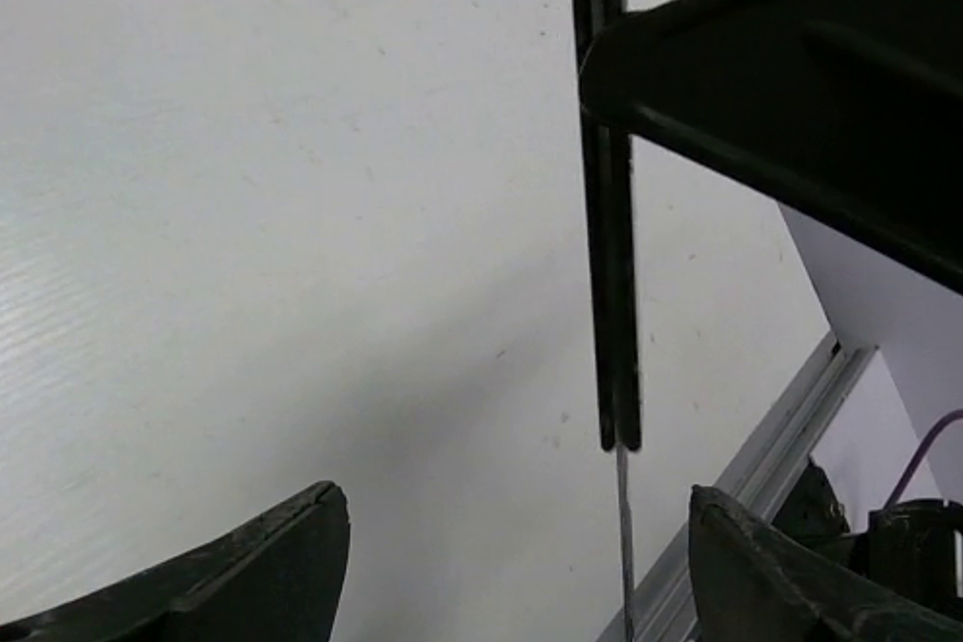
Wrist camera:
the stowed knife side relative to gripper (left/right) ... right
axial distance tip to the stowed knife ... 11 mm
